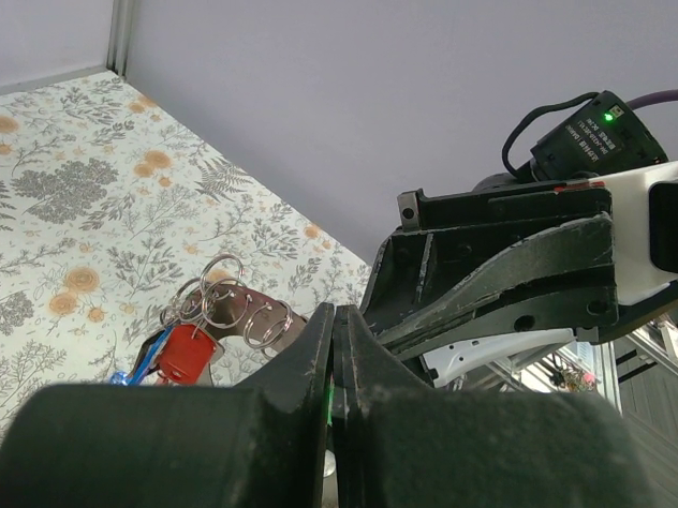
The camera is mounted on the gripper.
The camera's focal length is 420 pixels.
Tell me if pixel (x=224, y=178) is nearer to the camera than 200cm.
yes
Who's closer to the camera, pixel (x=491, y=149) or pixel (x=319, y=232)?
pixel (x=491, y=149)
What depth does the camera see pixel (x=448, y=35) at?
61.0cm
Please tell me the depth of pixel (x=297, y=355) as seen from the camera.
9.4cm
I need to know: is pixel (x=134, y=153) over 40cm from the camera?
yes
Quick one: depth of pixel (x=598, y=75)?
56.3cm
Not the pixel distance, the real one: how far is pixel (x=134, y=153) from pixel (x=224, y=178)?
15.6cm
